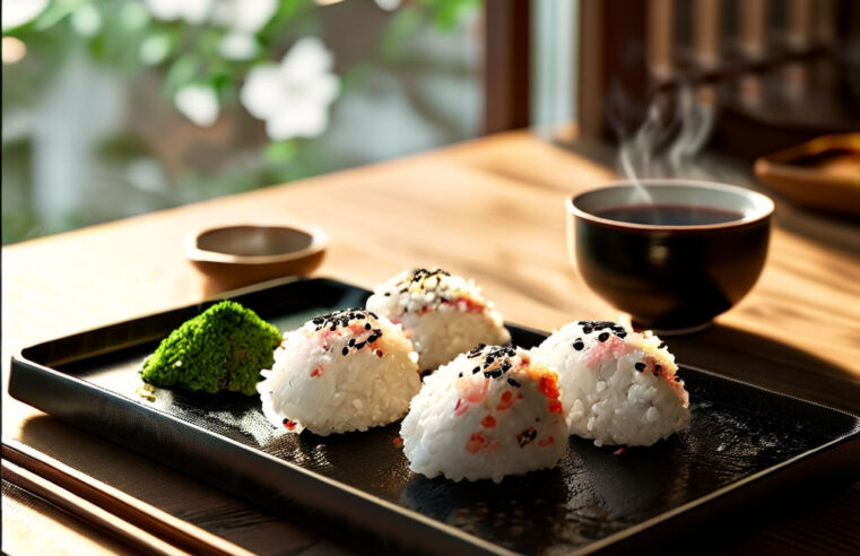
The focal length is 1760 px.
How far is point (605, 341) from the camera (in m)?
0.729
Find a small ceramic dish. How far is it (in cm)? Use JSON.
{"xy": [254, 252], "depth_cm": 95.0}
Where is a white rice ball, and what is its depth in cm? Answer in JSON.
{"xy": [486, 417], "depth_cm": 68.1}
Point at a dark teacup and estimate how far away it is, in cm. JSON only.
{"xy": [669, 248], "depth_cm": 81.4}
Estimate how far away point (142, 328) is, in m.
0.825
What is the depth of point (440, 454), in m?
0.675
